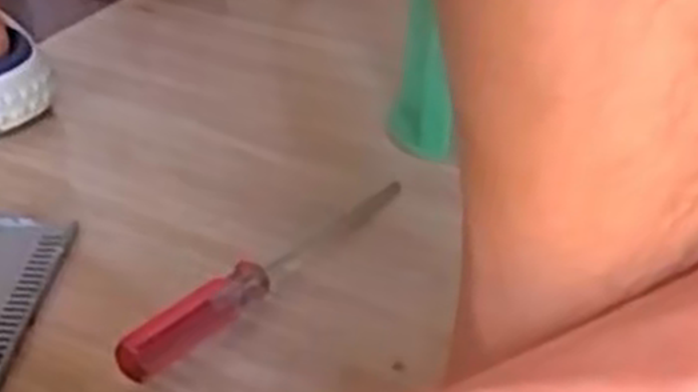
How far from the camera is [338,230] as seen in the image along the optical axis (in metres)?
0.574

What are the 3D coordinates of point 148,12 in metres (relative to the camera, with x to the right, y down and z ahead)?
(-0.154, -0.141, 0.832)

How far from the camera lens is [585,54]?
0.165 metres

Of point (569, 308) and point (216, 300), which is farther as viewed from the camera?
point (216, 300)

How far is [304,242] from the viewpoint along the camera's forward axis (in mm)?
560

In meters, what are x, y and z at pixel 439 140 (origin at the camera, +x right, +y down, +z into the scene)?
(0.051, -0.031, 0.604)

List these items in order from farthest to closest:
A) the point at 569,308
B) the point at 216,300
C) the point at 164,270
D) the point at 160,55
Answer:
1. the point at 160,55
2. the point at 164,270
3. the point at 216,300
4. the point at 569,308

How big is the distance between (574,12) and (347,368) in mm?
342

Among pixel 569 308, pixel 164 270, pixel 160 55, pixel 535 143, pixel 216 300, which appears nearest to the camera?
pixel 535 143

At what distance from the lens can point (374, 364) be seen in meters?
0.486

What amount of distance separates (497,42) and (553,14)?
0.51 inches

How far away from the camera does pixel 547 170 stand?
186 millimetres

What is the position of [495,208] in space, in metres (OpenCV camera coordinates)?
(0.027, 0.002, 0.200)

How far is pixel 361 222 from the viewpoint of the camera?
57.9cm

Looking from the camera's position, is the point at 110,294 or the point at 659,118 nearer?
the point at 659,118

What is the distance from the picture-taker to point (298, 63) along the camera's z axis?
2.823 ft

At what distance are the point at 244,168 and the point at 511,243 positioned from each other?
1.377 feet

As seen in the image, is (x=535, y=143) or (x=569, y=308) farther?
(x=569, y=308)

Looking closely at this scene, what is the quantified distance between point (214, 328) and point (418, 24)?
22.2cm

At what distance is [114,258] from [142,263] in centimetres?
1.5

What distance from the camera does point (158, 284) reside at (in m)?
0.543

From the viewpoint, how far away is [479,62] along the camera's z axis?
18.0 centimetres

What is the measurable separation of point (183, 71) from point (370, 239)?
1.080 feet
